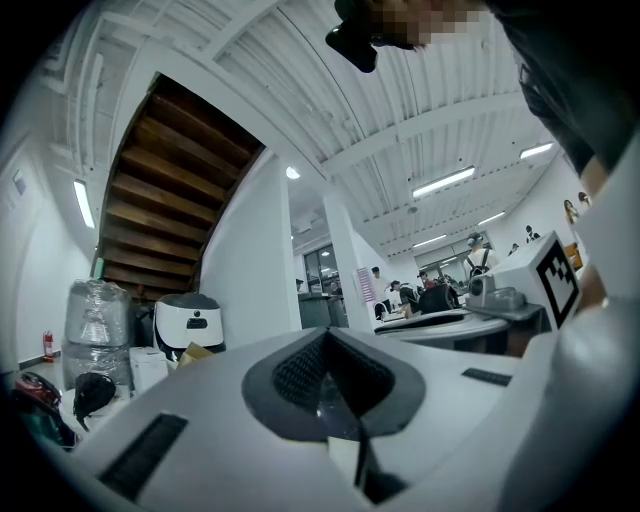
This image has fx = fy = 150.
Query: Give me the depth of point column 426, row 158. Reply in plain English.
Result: Point column 426, row 158 sits 186 centimeters from the camera.
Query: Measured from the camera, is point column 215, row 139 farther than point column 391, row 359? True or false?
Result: True.
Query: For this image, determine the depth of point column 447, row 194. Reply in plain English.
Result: The range from the camera to point column 447, row 194 is 266 centimeters.
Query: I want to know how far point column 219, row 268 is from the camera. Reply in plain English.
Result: The camera depth at point column 219, row 268 is 149 centimeters.
